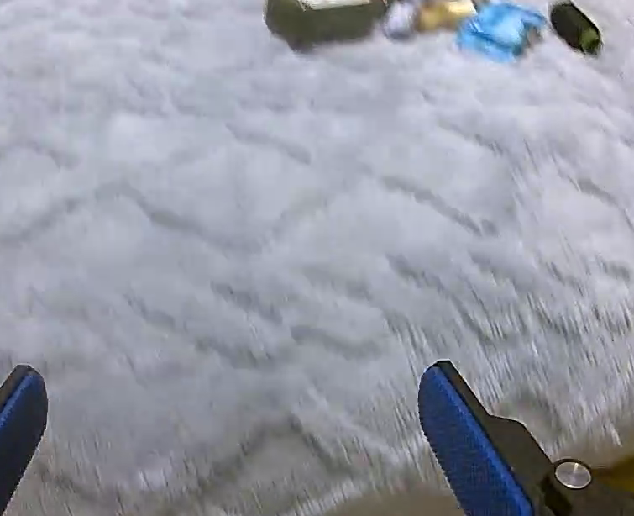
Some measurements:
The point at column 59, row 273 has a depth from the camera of 6.4 in.
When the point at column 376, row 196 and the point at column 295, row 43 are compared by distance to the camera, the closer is the point at column 376, row 196.
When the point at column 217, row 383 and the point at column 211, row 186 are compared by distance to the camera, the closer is the point at column 217, row 383.
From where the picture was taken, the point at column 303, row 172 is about 8.3 in away.
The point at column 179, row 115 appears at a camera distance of 8.9 in.
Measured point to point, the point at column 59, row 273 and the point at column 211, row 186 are 2.7 in apart.
